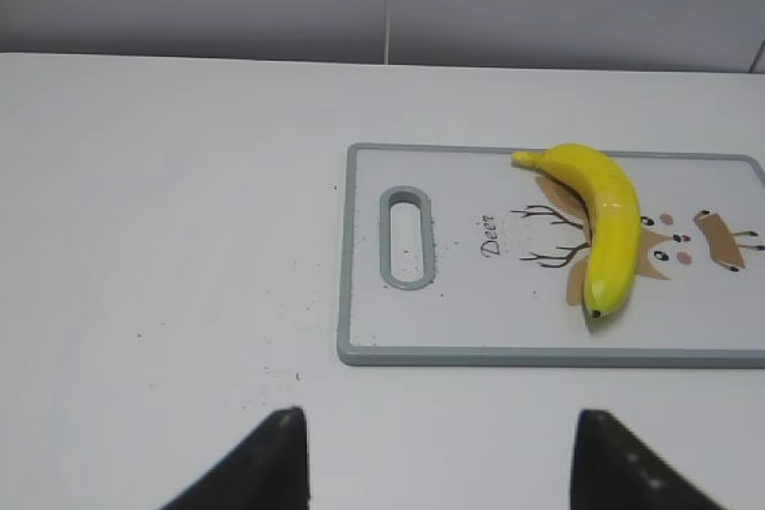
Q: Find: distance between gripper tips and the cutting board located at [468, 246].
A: 37.6 cm
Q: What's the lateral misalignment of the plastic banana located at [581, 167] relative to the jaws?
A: 11.5 cm to the right
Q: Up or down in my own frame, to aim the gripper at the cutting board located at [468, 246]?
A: down
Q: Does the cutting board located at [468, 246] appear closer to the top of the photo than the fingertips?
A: yes
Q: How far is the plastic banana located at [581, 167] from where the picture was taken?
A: 51.6 cm
